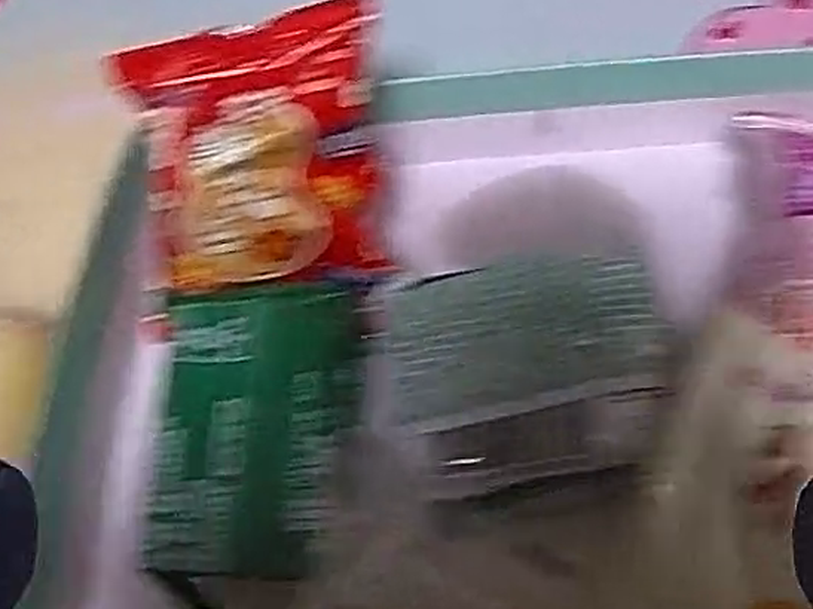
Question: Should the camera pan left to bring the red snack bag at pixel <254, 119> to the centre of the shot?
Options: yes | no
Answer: yes

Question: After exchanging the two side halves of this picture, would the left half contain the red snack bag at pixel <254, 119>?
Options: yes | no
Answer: no

